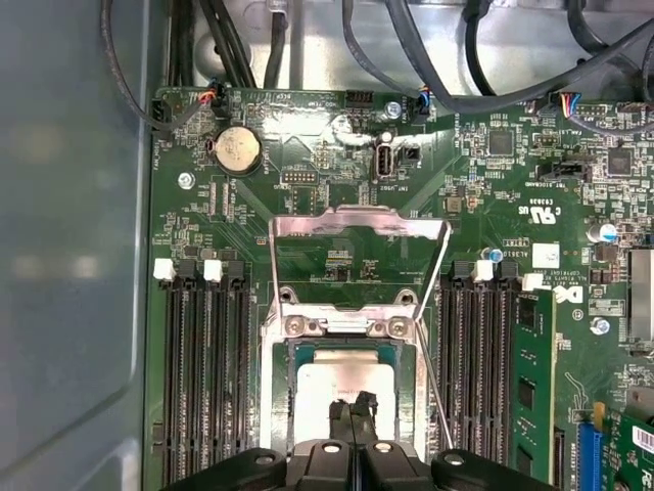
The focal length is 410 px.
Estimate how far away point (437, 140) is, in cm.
19.1
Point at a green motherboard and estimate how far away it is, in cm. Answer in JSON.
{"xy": [532, 342], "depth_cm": 16.9}
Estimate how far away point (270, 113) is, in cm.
18.8
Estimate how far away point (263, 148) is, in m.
0.188
